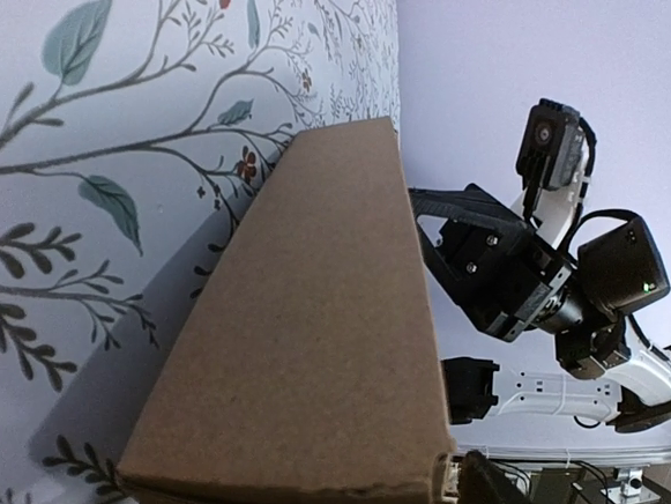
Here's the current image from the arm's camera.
In the gripper's camera frame, the direction toward the cardboard at (291, 434) is up.
Only counting the approach direction, the red flower at (245, 167) is forward of the fingertip plane by 90 mm.
Relative to the end effector, the red flower at (245, 167) falls on the left.
